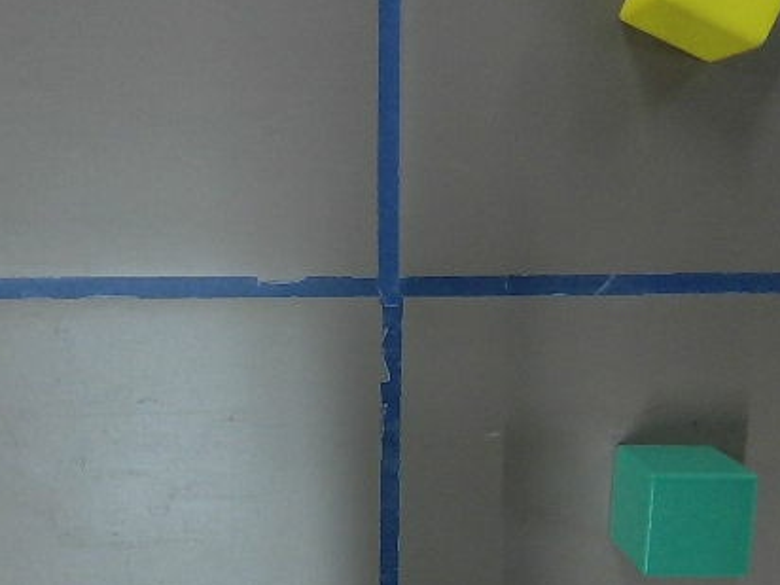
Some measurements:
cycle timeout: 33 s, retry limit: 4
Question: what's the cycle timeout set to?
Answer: 33 s

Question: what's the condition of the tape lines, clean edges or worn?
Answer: The tape looks worn, with ragged edges and a few chipped spots.

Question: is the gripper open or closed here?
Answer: Can't tell, no gripper fingers are visible in the photo.

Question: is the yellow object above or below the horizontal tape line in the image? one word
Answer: Above

Question: Let's figure out how wide the green cube at (682, 506) is.
Answer: Looks like 6.7 centimeters.

